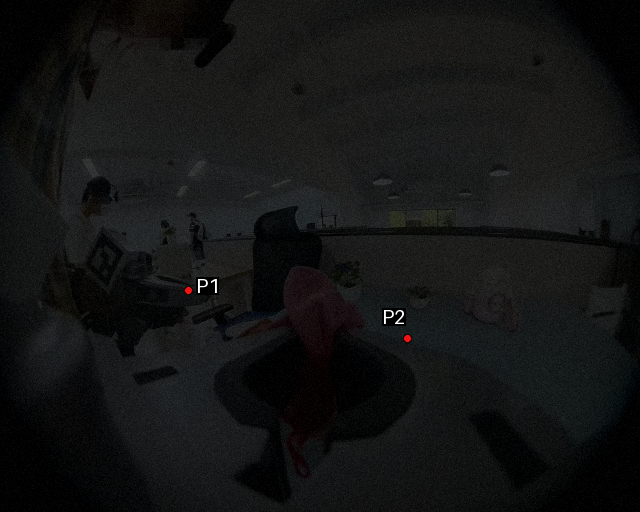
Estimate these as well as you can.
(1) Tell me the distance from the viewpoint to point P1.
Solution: 169mm.
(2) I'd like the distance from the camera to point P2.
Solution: 318mm.
